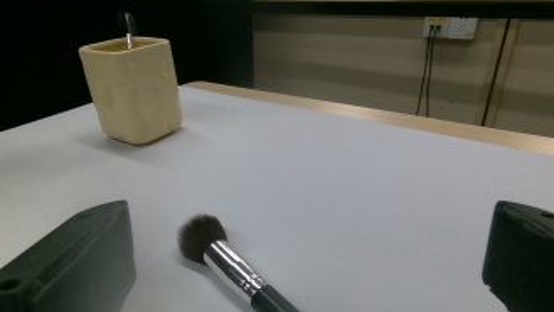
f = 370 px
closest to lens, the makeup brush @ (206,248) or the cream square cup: The makeup brush.
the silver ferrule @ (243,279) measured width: 0.018 m.
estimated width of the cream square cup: 0.096 m.
